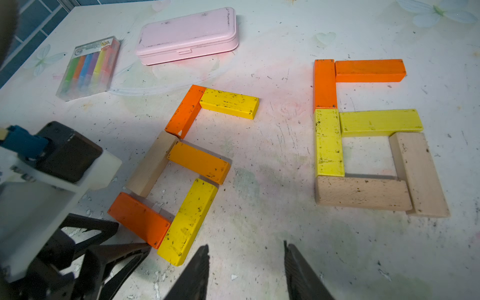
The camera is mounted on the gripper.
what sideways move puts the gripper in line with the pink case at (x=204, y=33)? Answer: Left: 7.3cm.
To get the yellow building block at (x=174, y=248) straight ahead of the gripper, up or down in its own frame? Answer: Down.
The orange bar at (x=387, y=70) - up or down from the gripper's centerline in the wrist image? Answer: Up.
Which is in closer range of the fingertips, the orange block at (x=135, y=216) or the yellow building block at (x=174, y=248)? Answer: The yellow building block.
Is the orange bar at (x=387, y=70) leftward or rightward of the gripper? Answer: Right.
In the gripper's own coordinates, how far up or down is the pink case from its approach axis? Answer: Up: 13.6cm.
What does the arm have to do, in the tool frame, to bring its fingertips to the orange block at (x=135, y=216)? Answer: Left: 13.7cm, down: 7.2cm, forward: 9.5cm.
